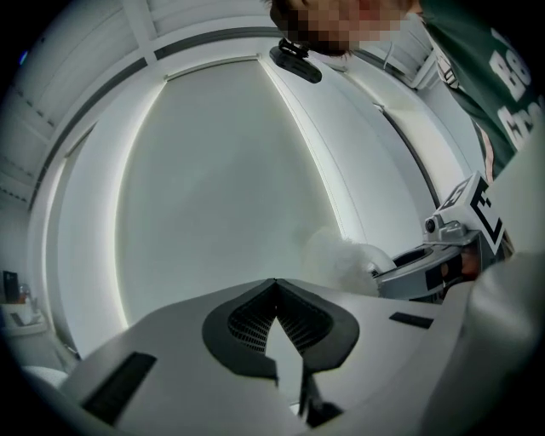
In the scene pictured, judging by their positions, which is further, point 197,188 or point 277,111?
point 277,111

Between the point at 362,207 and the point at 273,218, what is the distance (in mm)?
240

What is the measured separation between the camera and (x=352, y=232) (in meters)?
0.334

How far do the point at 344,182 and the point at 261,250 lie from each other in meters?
0.285

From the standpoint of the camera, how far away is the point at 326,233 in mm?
330

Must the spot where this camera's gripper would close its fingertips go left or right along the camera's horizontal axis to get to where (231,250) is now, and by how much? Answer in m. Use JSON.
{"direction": "left", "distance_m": 0.113}

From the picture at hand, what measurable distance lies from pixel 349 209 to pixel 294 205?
15.7 cm

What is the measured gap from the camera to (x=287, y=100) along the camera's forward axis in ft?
1.449

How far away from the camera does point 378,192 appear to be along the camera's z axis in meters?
0.267

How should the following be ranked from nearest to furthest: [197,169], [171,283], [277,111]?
[171,283]
[197,169]
[277,111]

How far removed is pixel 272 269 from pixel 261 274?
0.097ft

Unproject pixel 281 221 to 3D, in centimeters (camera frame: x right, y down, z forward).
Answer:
(2.1, 0.9, 33.0)

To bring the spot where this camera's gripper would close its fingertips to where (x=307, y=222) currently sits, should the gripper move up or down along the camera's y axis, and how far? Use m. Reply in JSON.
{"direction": "up", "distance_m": 0.042}

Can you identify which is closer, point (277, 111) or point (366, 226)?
point (366, 226)

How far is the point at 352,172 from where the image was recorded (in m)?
0.298

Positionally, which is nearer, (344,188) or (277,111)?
(344,188)

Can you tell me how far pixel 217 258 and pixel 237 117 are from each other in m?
0.516

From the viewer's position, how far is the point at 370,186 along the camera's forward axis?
0.277 meters

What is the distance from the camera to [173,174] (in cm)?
34.8

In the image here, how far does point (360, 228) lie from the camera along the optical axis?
1.041 ft

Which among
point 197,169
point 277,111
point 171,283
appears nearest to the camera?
point 171,283

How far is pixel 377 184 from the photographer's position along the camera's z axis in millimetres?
264

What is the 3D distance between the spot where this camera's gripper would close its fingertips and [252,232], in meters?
0.219

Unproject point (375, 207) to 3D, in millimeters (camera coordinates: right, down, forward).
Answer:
(263, -28, 278)

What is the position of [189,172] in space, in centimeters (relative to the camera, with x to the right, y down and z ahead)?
(-26.6, -14.6, 35.2)

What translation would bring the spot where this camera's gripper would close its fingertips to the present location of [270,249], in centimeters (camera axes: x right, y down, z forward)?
(-1.6, 2.3, 20.2)

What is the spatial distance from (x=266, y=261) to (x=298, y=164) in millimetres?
297
